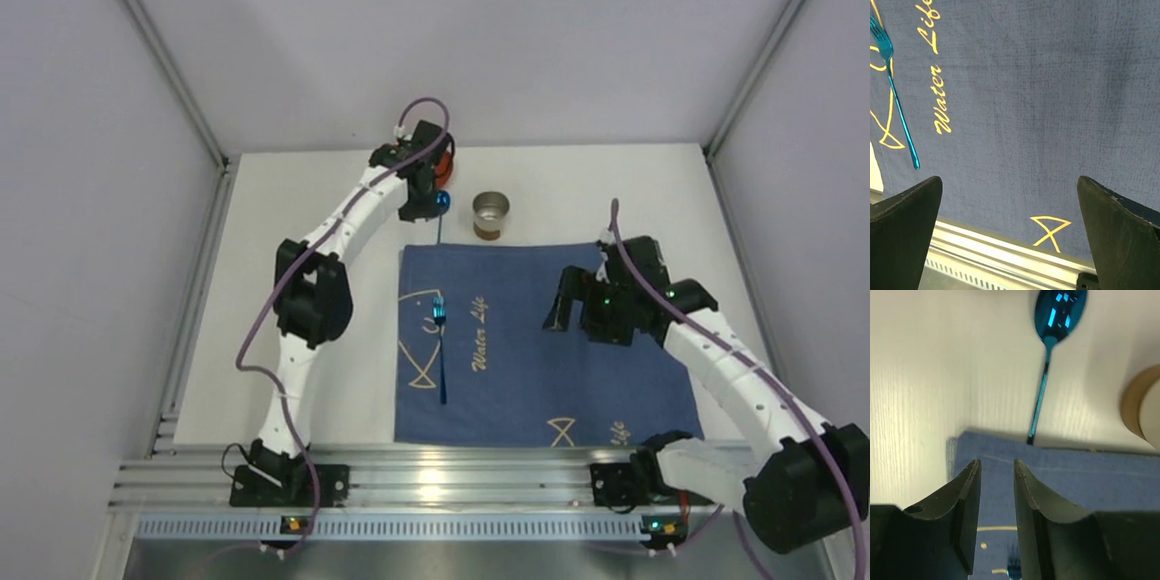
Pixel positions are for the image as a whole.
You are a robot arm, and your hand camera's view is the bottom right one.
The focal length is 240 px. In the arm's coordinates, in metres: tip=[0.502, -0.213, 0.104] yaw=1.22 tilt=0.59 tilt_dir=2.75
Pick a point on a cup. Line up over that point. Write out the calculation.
Cup: at (1155, 407)
Going straight down, the gripper lands at: (995, 431)
Gap right in the picture ≈ 0.114 m
Gap up in the picture ≈ 0.031 m
Picture right, in the arm's axes = (cos(yaw), sin(yaw)) = (cos(1.22), sin(1.22)) = (0.344, 0.939)
Picture up, in the arm's axes = (-sin(yaw), cos(yaw)) = (-0.939, 0.344)
Move = gap right · picture right + gap up · picture up = 0.114 · (0.344, 0.939) + 0.031 · (-0.939, 0.344) = (0.010, 0.118) m
Goal = tip + move = (0.502, -0.213) + (0.010, 0.118) = (0.512, -0.095) m
Distance to move = √(0.010² + 0.118²) = 0.118 m
Lined up already (within 0.02 m)? 0.118 ≥ 0.02, so no
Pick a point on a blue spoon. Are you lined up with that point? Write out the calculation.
Blue spoon: at (1058, 314)
Going straight down, the gripper lands at: (995, 431)
Gap right in the picture ≈ 0.051 m
Gap up in the picture ≈ 0.100 m
Picture right, in the arm's axes = (cos(yaw), sin(yaw)) = (cos(1.22), sin(1.22)) = (0.344, 0.939)
Picture up, in the arm's axes = (-sin(yaw), cos(yaw)) = (-0.939, 0.344)
Move = gap right · picture right + gap up · picture up = 0.051 · (0.344, 0.939) + 0.100 · (-0.939, 0.344) = (-0.076, 0.082) m
Goal = tip + move = (0.502, -0.213) + (-0.076, 0.082) = (0.426, -0.131) m
Distance to move = √((-0.076)² + 0.082²) = 0.112 m
Lined up (within 0.02 m)? 0.112 ≥ 0.02, so no
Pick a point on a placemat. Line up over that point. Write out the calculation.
Placemat: at (1100, 471)
Going straight down, the gripper lands at: (995, 431)
Gap right in the picture ≈ 0.106 m
Gap up in the picture ≈ -0.042 m
Picture right, in the arm's axes = (cos(yaw), sin(yaw)) = (cos(1.22), sin(1.22)) = (0.344, 0.939)
Picture up, in the arm's axes = (-sin(yaw), cos(yaw)) = (-0.939, 0.344)
Move = gap right · picture right + gap up · picture up = 0.106 · (0.344, 0.939) + (-0.042) · (-0.939, 0.344) = (0.076, 0.085) m
Goal = tip + move = (0.502, -0.213) + (0.076, 0.085) = (0.578, -0.128) m
Distance to move = √(0.076² + 0.085²) = 0.114 m
Lined up already (within 0.02 m)? 0.114 ≥ 0.02, so no
